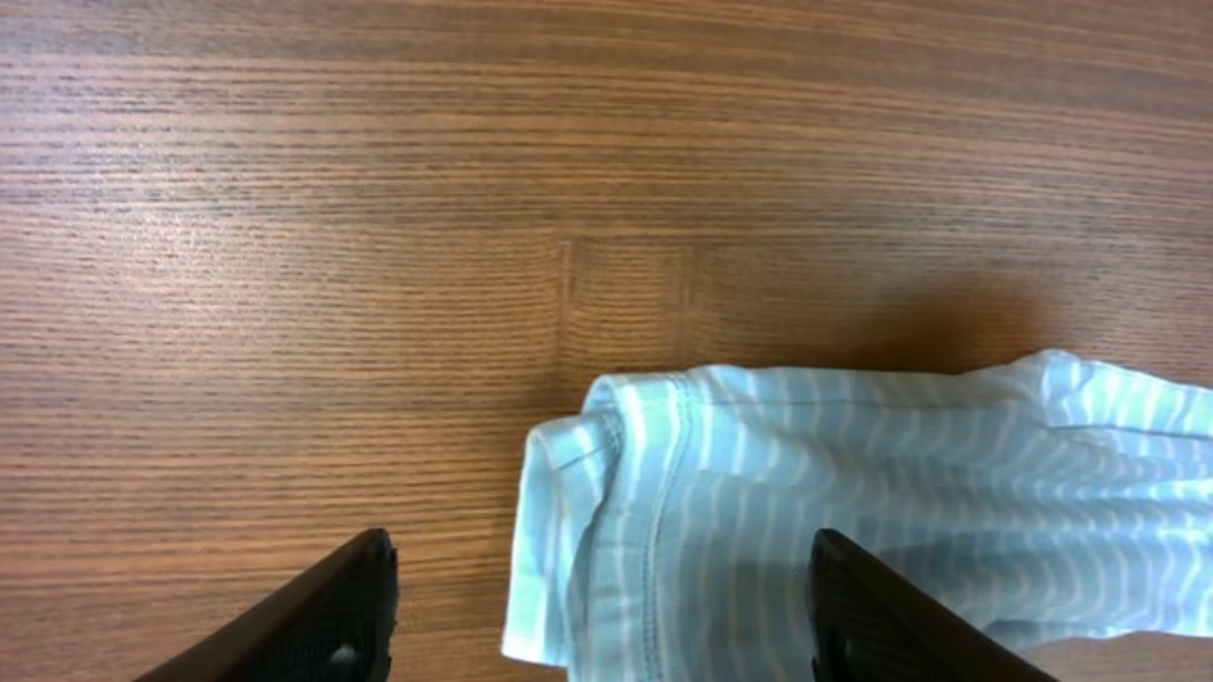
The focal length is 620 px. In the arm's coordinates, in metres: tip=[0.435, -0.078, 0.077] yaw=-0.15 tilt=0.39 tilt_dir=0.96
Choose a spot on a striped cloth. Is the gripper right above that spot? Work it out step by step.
Striped cloth: pixel (1016, 480)
Where the gripper would land: (553, 432)
Error right in the picture ≈ 0.158 m
Error up in the picture ≈ -0.025 m
Picture right, in the arm's axes = (cos(yaw), sin(yaw)) = (cos(-0.15), sin(-0.15)) = (0.989, -0.149)
Picture up, in the arm's axes = (-sin(yaw), cos(yaw)) = (0.149, 0.989)
Move = error right · picture right + error up · picture up = 0.158 · (0.989, -0.149) + (-0.025) · (0.149, 0.989) = (0.153, -0.048) m
Target = tip + move = (0.435, -0.078) + (0.153, -0.048) = (0.588, -0.126) m
Length of the move = √(0.153² + (-0.048)²) = 0.160 m
Lined up (within 0.02 m)? 0.160 ≥ 0.02, so no
